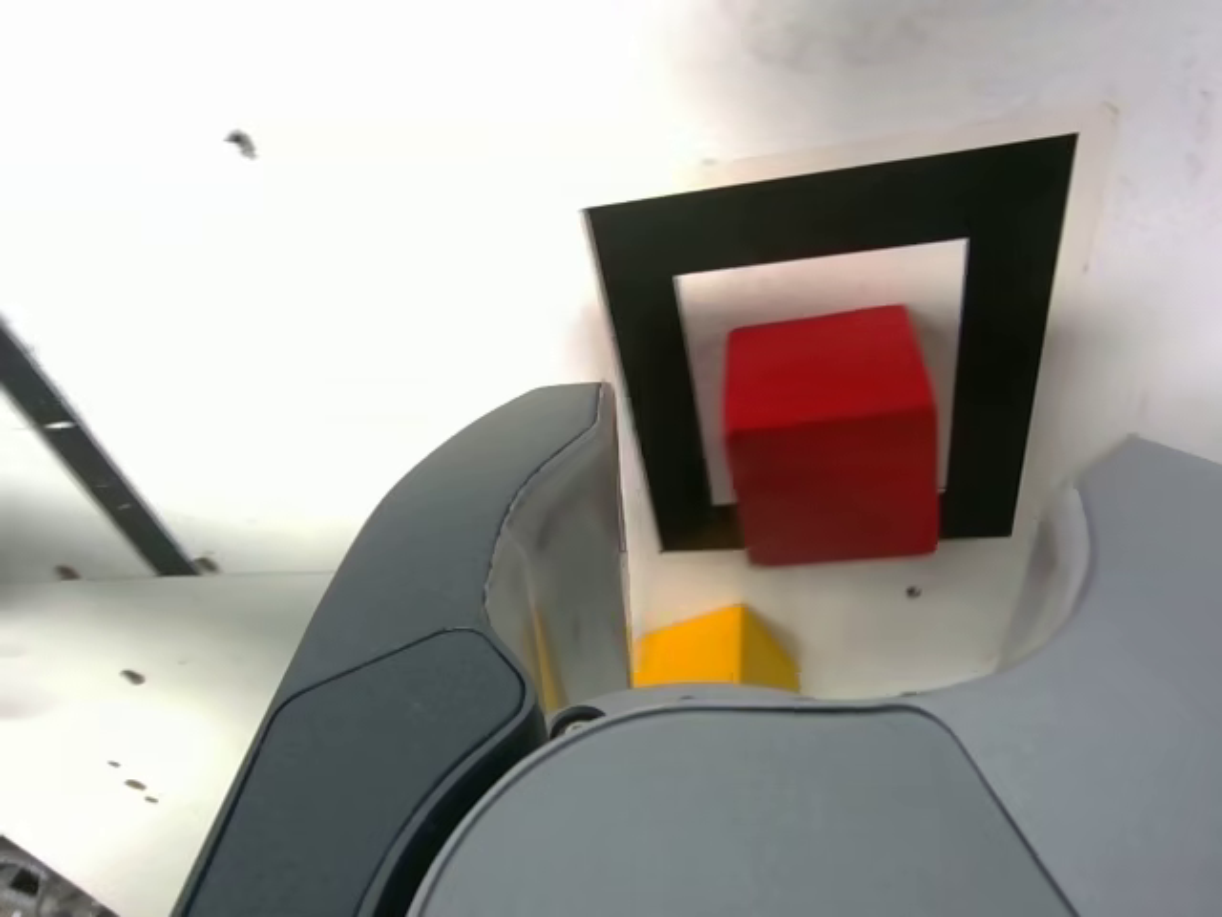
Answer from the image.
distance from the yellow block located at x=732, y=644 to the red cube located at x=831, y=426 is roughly 10.3 cm
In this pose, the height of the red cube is 4.0 cm.
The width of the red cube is 3.9 cm.
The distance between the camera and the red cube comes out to 14.3 cm.
